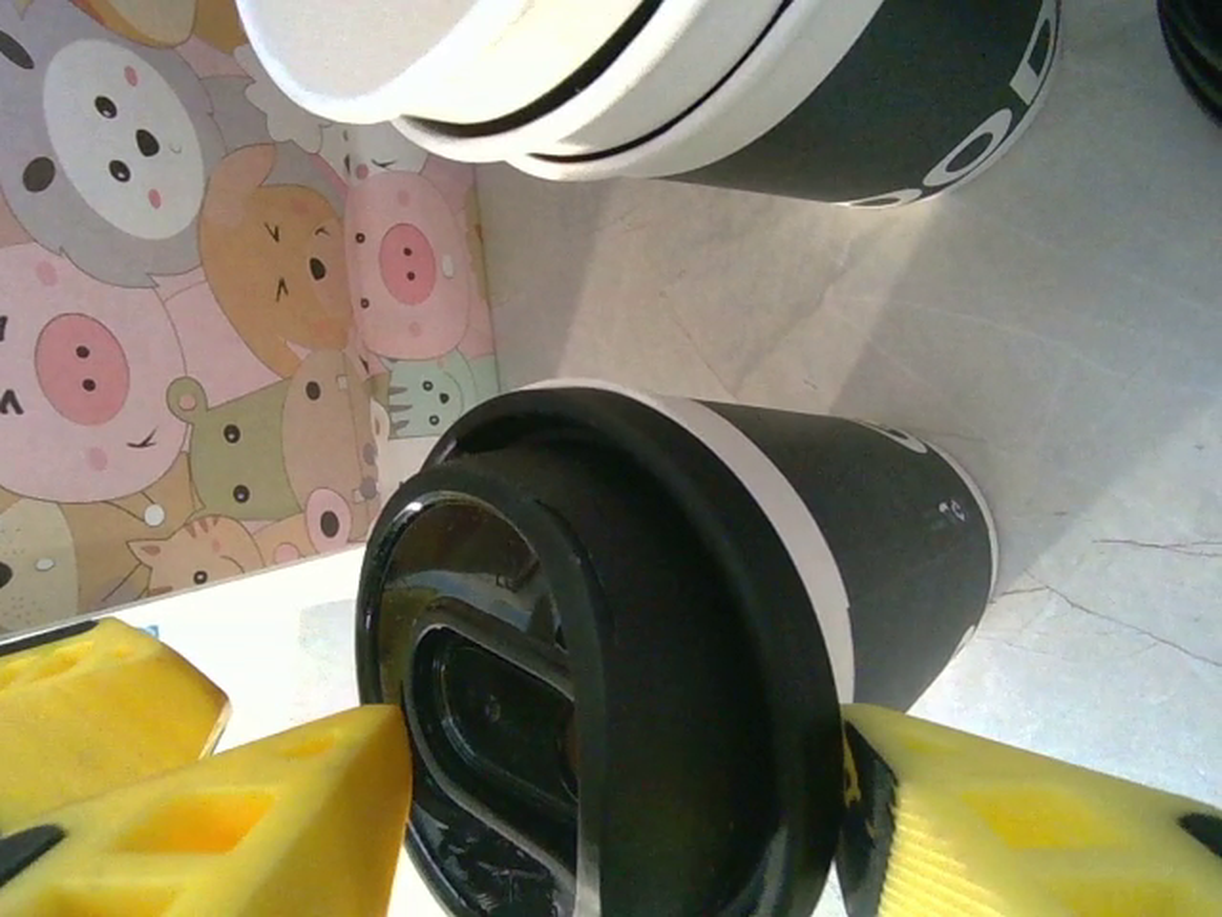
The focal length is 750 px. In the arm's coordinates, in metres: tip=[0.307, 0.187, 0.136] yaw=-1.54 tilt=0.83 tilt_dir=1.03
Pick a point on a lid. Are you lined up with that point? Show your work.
Lid: at (631, 652)
Where the gripper would land if it went straight down: (614, 744)
Gap right in the picture ≈ 0.006 m
Gap up in the picture ≈ 0.014 m
Picture right, in the arm's axes = (cos(yaw), sin(yaw)) = (cos(-1.54), sin(-1.54)) = (0.031, -1.000)
Picture up, in the arm's axes = (-sin(yaw), cos(yaw)) = (1.000, 0.031)
Move = gap right × picture right + gap up × picture up = 0.006 × (0.031, -1.000) + 0.014 × (1.000, 0.031) = (0.014, -0.006) m
New position = tip + move = (0.307, 0.187) + (0.014, -0.006) = (0.321, 0.181) m
Distance to move = √(0.014² + (-0.006)²) = 0.015 m
Lined up (within 0.02 m)? 0.015 < 0.02, so yes
